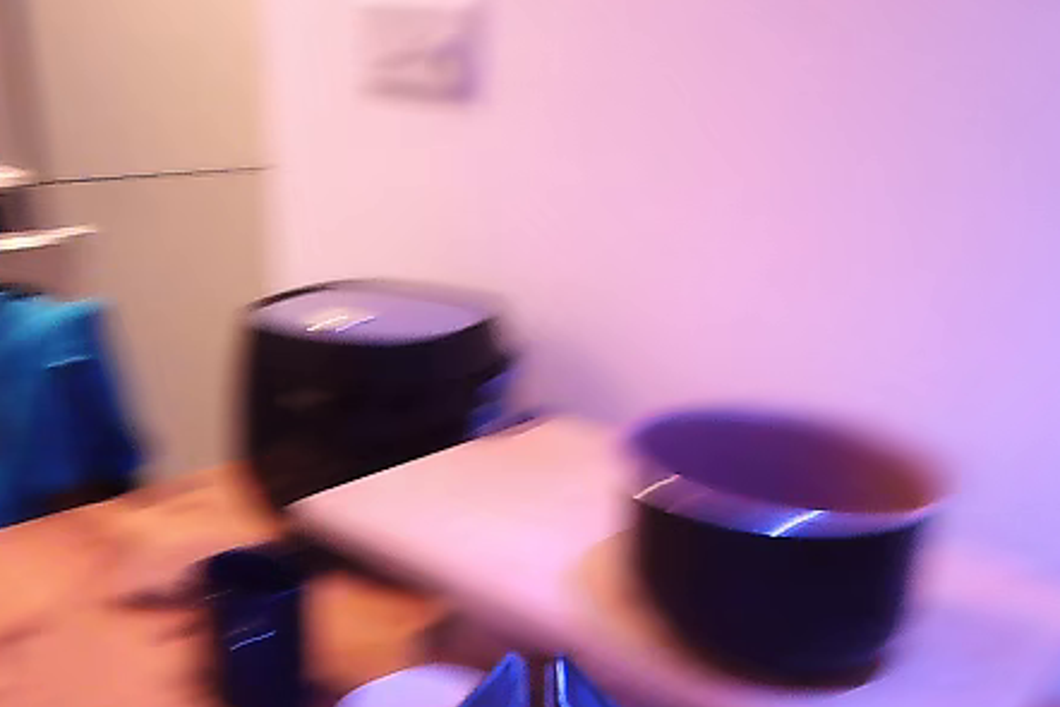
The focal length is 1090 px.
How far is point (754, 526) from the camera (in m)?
0.523
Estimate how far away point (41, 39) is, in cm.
197.6
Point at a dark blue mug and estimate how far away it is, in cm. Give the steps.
Position in the image: (253, 585)
Opposite edges: (213, 635), (301, 633)
Size in the image = sqrt((301 - 213)**2 + (635 - 633)**2) = 88 px
True size ~ 5.8 cm
Depth = focal length * true size / size in the image = 1090 * 5.8 / 88 = 71.8 cm
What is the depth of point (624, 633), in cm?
60.0
